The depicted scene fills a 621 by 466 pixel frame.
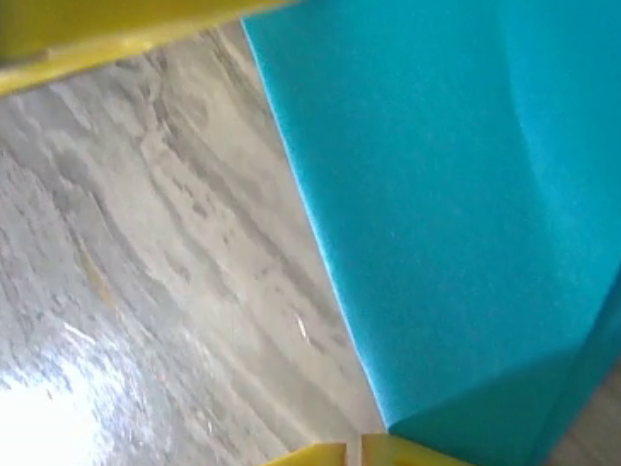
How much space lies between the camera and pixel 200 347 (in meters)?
0.114

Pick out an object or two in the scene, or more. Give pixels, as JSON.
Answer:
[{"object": "hairline slit", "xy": [355, 461]}]

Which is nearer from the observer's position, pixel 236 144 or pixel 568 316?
pixel 568 316

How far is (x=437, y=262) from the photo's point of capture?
8.1 centimetres

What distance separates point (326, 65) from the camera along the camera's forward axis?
8.3 centimetres

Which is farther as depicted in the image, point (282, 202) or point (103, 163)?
point (103, 163)

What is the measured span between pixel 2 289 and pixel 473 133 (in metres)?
0.119

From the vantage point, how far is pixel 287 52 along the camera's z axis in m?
0.086

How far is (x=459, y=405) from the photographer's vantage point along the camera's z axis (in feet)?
0.274

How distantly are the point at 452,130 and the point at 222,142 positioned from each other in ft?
0.122

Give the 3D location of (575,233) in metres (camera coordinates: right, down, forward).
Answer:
(0.028, 0.000, 0.069)

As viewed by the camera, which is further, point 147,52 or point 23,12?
point 147,52

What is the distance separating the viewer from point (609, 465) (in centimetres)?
7.4

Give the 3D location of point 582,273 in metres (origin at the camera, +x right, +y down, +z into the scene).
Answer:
(0.029, 0.004, 0.070)

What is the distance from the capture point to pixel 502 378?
7.9cm

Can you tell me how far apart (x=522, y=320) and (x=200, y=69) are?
2.25 inches

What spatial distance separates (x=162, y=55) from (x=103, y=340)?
59 millimetres

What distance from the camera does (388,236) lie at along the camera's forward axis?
84mm
